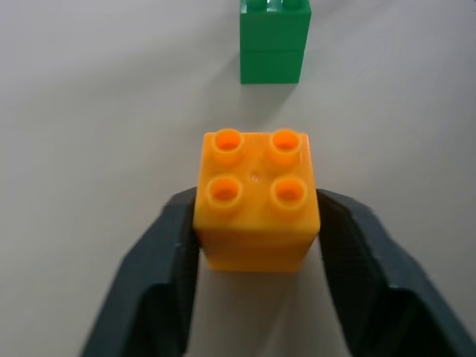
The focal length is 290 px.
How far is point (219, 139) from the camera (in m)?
0.087
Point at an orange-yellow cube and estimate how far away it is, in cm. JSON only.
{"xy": [256, 222], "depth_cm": 7.6}
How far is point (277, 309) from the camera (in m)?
0.087
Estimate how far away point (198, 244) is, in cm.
8.4
